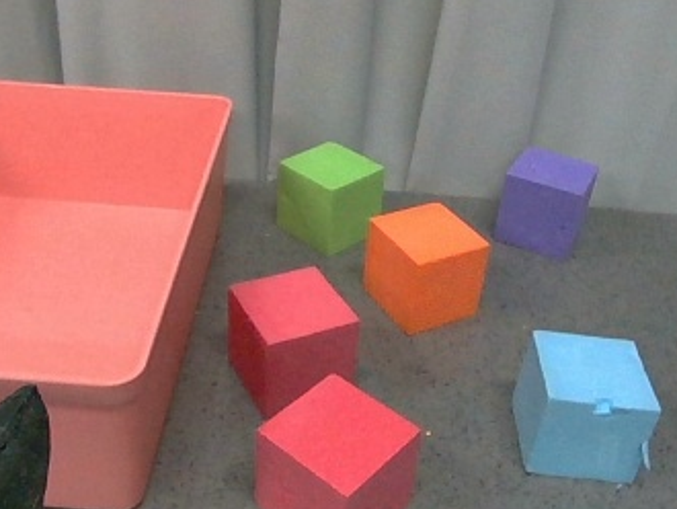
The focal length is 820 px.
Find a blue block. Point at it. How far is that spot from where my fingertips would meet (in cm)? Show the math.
Where the fingertips would meet: pixel (391, 417), depth ≈ 10.2 cm
Blue block: pixel (585, 399), depth ≈ 43.1 cm
Ahead = object depth - fingertip depth = 43.1 - 10.2 = 32.9 cm
Right of the fingertips ≈ 13.6 cm
Down from the fingertips ≈ 5.0 cm
Total distance = sqrt(ahead^2 + right^2 + down^2) = sqrt(32.9^2 + 13.6^2 + 5.0^2) = 35.9 cm
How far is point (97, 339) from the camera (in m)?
0.538
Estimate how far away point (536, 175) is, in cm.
63.5
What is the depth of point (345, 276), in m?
0.617
